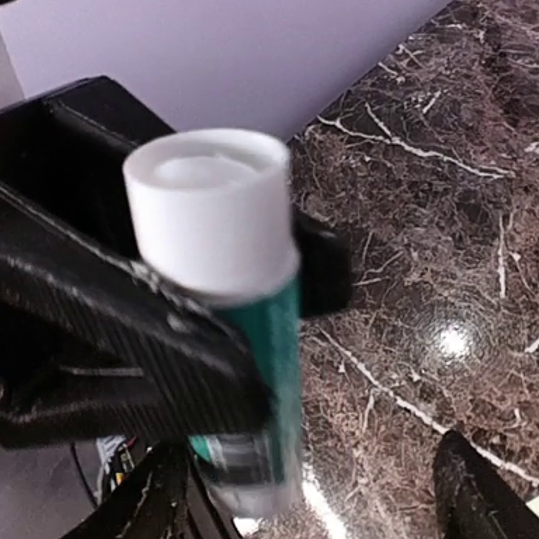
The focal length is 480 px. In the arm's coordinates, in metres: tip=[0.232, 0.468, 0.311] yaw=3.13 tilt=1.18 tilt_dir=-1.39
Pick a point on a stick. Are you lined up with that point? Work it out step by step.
Stick: pixel (242, 323)
Spot straight below the gripper: (311, 455)
Gap right in the picture: about 0.012 m, after correcting for the viewing angle (in raw pixels, the point is left of the landing spot)
Gap up in the picture: about 0.009 m
Picture right, in the arm's axes = (cos(yaw), sin(yaw)) = (cos(3.13), sin(3.13)) = (-1.000, 0.012)
Picture up, in the arm's axes = (-sin(yaw), cos(yaw)) = (-0.012, -1.000)
Move = gap right * picture right + gap up * picture up = 0.012 * (-1.000, 0.012) + 0.009 * (-0.012, -1.000) = (-0.012, -0.009) m
Goal = tip + move = (0.232, 0.468) + (-0.012, -0.009) = (0.220, 0.459) m
Distance to move = sqrt((-0.012)^2 + (-0.009)^2) = 0.015 m
Lined up (within 0.02 m)? 0.015 < 0.02, so yes
